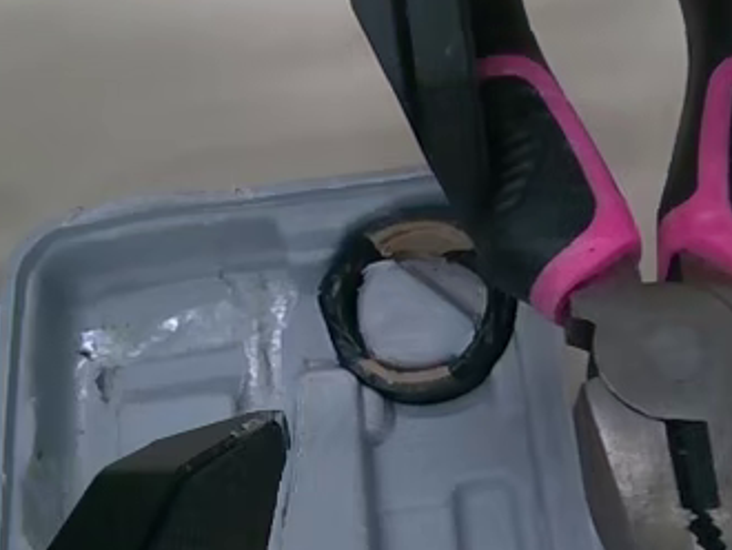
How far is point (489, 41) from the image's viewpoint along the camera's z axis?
0.14m

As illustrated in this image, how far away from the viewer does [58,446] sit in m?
0.21

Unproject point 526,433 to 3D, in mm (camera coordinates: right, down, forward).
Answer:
(37, 37, 195)

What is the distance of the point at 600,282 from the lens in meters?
0.12

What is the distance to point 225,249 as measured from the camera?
0.22m

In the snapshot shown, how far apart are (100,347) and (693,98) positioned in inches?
6.04

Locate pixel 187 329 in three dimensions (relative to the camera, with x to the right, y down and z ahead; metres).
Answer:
(-0.044, 0.014, 0.225)

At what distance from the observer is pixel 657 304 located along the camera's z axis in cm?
12.0

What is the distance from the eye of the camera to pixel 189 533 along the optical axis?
2.97 inches

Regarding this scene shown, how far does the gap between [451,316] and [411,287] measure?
12 mm

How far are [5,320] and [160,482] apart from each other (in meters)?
0.15

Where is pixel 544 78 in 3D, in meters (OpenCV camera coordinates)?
(0.028, -0.031, 0.138)

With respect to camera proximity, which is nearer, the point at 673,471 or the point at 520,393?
the point at 673,471

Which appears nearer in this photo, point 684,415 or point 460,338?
point 684,415

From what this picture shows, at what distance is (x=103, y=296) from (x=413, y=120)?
12.7cm

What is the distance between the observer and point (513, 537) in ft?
0.61

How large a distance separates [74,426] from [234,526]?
0.466 ft

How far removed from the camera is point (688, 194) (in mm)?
130

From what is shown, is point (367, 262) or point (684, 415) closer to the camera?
point (684, 415)

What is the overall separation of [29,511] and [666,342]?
0.501 ft

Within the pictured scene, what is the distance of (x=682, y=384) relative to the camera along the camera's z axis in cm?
11.3
